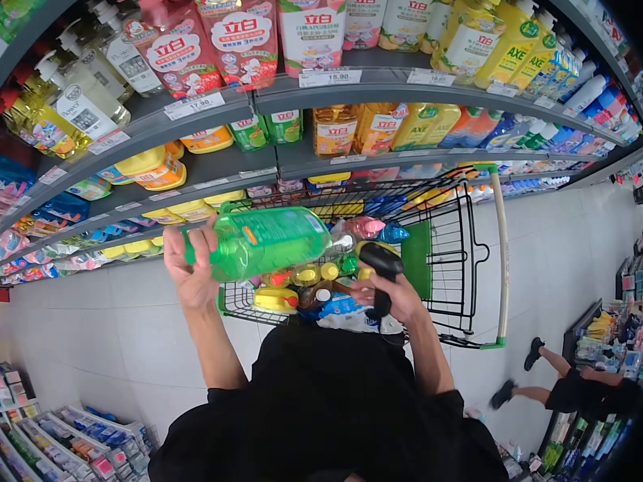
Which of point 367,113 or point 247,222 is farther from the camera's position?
point 367,113

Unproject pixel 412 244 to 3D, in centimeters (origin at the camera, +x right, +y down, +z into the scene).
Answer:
(32.1, 1.3, 82.8)

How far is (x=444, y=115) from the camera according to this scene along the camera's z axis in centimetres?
50.7

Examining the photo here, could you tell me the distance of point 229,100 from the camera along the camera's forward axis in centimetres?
32.8

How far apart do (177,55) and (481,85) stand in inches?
21.65

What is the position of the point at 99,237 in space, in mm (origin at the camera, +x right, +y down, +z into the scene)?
(-1111, -11, 869)

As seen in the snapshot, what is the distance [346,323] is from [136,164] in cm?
71.8

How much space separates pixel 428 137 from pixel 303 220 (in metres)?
0.468

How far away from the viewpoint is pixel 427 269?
2.519 feet

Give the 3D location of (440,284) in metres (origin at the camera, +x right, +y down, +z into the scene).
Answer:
(0.807, 0.294, 1.519)

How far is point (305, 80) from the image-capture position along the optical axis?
0.326 metres

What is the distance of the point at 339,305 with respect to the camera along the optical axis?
0.773 m

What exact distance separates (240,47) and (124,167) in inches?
18.04

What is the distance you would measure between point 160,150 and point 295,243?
0.416 meters

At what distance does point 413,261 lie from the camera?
81.4 centimetres

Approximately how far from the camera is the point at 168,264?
0.281 m

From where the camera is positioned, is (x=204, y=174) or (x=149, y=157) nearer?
(x=149, y=157)

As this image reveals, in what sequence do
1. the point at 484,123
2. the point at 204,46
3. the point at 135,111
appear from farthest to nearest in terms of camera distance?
the point at 484,123 > the point at 135,111 > the point at 204,46

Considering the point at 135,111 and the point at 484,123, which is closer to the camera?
the point at 135,111

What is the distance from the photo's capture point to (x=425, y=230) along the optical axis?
2.558ft

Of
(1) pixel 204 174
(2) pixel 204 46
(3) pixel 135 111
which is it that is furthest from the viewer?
(1) pixel 204 174

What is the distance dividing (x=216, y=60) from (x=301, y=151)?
46.0 cm

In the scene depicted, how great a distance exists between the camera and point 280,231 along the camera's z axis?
0.354 meters
